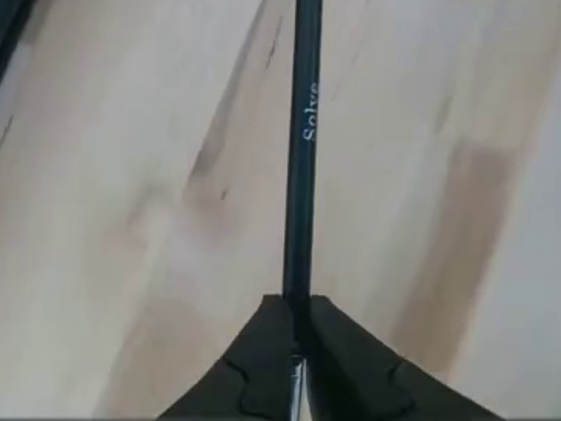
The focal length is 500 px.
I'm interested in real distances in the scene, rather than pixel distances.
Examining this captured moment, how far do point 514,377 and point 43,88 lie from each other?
0.753 feet

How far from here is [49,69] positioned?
0.212 metres

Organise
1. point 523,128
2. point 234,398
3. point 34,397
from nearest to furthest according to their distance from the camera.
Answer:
point 234,398 → point 34,397 → point 523,128

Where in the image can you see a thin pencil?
(305,125)

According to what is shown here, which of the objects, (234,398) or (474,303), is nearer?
(234,398)

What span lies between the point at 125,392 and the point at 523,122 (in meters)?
0.199

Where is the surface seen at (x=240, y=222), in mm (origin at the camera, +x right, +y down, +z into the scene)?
(-17, 5, 206)

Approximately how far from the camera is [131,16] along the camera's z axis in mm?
216

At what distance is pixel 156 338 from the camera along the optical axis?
0.198 metres

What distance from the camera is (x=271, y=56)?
0.215 meters

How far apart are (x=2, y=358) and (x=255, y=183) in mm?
127

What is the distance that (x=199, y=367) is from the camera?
0.648 ft

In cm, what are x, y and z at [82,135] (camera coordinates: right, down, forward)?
(-8.4, -3.2, 20.9)

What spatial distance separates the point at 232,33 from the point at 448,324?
0.152 meters

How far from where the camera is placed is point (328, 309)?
0.098m

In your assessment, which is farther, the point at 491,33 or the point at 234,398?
the point at 491,33

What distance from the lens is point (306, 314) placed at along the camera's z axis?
0.095 metres

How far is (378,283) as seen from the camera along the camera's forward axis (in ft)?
0.670
